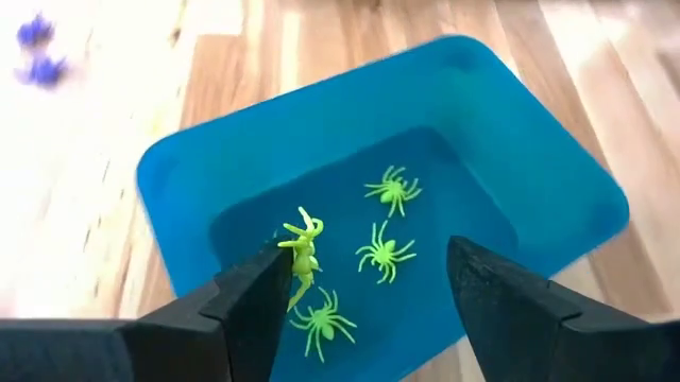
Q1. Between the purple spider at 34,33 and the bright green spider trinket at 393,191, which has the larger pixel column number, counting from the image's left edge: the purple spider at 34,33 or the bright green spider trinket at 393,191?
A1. the bright green spider trinket

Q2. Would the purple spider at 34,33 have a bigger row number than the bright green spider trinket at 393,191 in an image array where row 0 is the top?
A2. no

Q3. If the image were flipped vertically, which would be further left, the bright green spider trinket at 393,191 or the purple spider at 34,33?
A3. the purple spider

